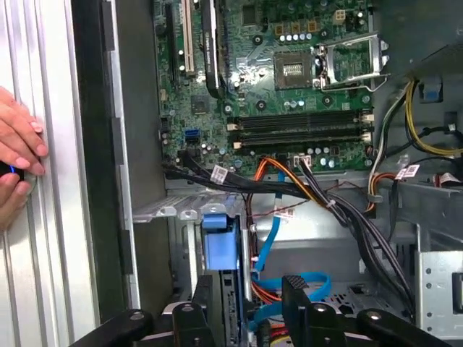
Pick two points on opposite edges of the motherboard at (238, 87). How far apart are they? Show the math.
Real span ≈ 23.9 cm
Opposite edges: (158, 87), (367, 87)
Span in pixels = 367 − 158 = 209 px
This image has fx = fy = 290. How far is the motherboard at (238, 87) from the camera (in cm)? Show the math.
Depth = focal length × real span ÷ span in pixels = 290 × 23.9 ÷ 209 = 33.2 cm
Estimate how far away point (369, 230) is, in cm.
26.3
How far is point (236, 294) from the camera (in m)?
0.211
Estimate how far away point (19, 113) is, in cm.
35.7
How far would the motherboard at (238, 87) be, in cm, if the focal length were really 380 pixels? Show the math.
Depth = focal length × real span ÷ span in pixels = 380 × 23.9 ÷ 209 = 43.5 cm
